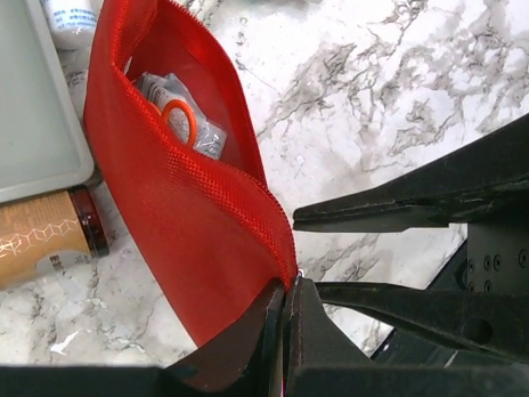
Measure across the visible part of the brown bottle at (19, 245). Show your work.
True size ≈ 4.2 cm
Opposite edges: (8, 204), (30, 280)
Size in pixels = √((30 - 8)² + (280 - 204)²) = 79 px
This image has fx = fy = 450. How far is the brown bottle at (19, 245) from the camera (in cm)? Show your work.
Depth = focal length × true size / size in pixels = 450 × 4.2 / 79 = 23.9 cm
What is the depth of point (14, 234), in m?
0.231
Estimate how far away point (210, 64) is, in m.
0.231
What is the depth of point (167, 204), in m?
0.159
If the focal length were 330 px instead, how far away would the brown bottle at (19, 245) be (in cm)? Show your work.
Depth = focal length × true size / size in pixels = 330 × 4.2 / 79 = 17.5 cm
